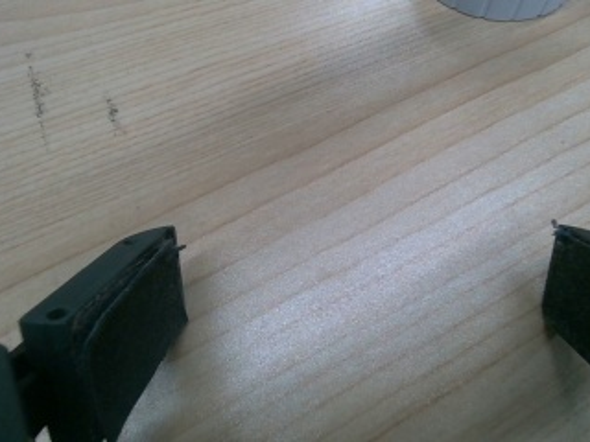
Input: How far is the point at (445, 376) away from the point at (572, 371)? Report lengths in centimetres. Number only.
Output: 2.9
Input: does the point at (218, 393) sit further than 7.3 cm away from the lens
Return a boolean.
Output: True
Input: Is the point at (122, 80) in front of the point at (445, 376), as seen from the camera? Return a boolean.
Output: False
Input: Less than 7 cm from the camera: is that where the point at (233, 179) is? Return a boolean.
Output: False
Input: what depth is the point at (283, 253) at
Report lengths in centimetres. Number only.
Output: 10.4
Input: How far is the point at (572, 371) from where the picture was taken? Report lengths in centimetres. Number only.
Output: 8.8
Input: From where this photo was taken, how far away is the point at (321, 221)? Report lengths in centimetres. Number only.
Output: 10.7
